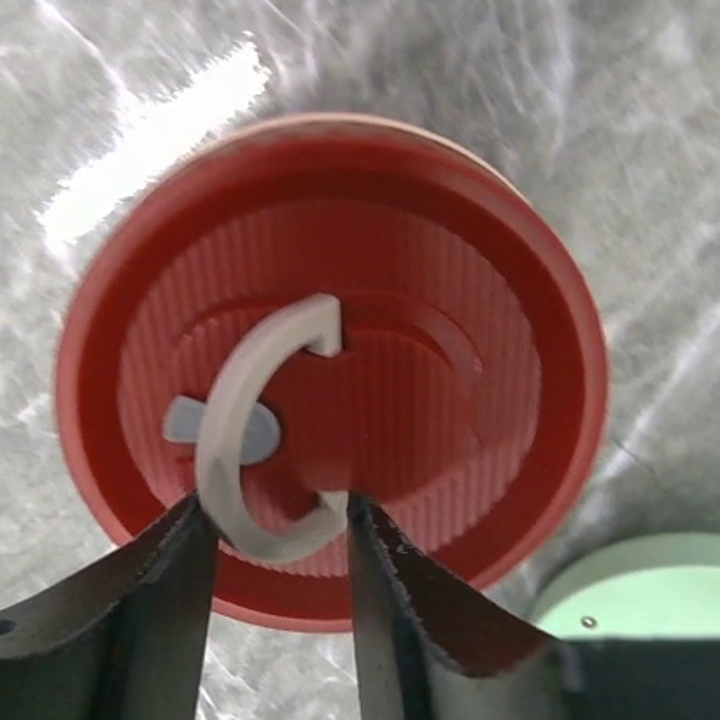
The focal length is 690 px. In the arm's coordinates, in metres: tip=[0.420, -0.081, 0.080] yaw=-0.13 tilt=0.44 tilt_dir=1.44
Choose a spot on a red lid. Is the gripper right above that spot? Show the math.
Red lid: at (458, 407)
Going straight down, the gripper lands at: (282, 506)
Gap right in the picture ≈ 0.037 m
Gap up in the picture ≈ 0.023 m
Picture right, in the arm's axes = (cos(yaw), sin(yaw)) = (cos(-0.13), sin(-0.13)) = (0.992, -0.130)
Picture up, in the arm's axes = (-sin(yaw), cos(yaw)) = (0.130, 0.992)
Move = gap right × picture right + gap up × picture up = 0.037 × (0.992, -0.130) + 0.023 × (0.130, 0.992) = (0.040, 0.018) m
Goal = tip + move = (0.420, -0.081) + (0.040, 0.018) = (0.460, -0.063) m
Length of the move = √(0.040² + 0.018²) = 0.044 m
Lined up (within 0.02 m)? 0.044 ≥ 0.02, so no
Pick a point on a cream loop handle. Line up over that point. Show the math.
Cream loop handle: at (309, 324)
Going straight down, the gripper lands at: (282, 506)
Gap right in the picture ≈ 0.006 m
Gap up in the picture ≈ 0.041 m
Picture right, in the arm's axes = (cos(yaw), sin(yaw)) = (cos(-0.13), sin(-0.13)) = (0.992, -0.130)
Picture up, in the arm's axes = (-sin(yaw), cos(yaw)) = (0.130, 0.992)
Move = gap right × picture right + gap up × picture up = 0.006 × (0.992, -0.130) + 0.041 × (0.130, 0.992) = (0.011, 0.040) m
Goal = tip + move = (0.420, -0.081) + (0.011, 0.040) = (0.431, -0.041) m
Length of the move = √(0.011² + 0.040²) = 0.041 m
Lined up before moving (within 0.02 m)? 0.041 ≥ 0.02, so no
